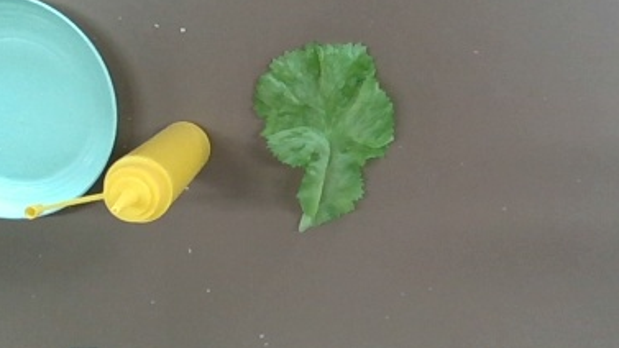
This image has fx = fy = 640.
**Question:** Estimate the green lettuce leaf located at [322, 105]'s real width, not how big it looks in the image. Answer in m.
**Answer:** Around 0.111 meters across.

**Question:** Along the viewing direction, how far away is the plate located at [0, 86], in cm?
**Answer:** Around 55.5 centimeters.

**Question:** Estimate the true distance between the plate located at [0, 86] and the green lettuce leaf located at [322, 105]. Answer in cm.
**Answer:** approx 28.4 centimeters

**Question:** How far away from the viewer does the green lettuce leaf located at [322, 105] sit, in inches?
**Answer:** 21.5 inches from the camera.

